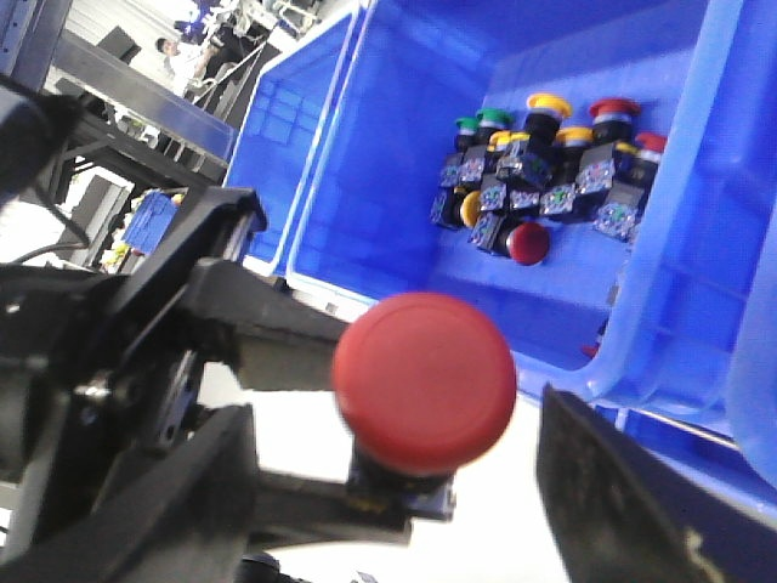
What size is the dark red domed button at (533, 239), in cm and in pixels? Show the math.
Physical size ≈ 3.9 cm
Opposite edges: (514, 259), (545, 228)
Size in the image = √((545 - 514)² + (259 - 228)²) = 44 px
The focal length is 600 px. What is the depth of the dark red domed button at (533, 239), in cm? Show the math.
Distance = focal length × physical size / size in the image = 600 × 3.9 / 44 = 53.2 cm
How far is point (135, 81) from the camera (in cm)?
98.8
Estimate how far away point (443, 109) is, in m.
0.664
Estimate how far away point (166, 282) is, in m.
0.188
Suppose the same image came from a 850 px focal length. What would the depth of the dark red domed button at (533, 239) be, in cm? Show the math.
Distance = focal length × physical size / size in the image = 850 × 3.9 / 44 = 75.3 cm
